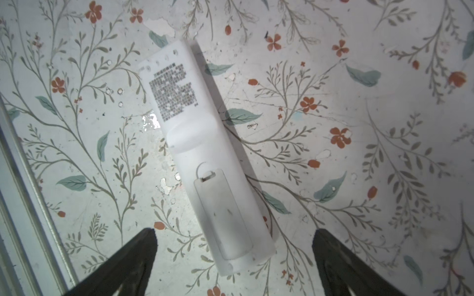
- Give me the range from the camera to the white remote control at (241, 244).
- 12.0 centimeters
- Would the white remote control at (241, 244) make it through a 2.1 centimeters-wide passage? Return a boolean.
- false
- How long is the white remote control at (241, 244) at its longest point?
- 17.3 centimeters
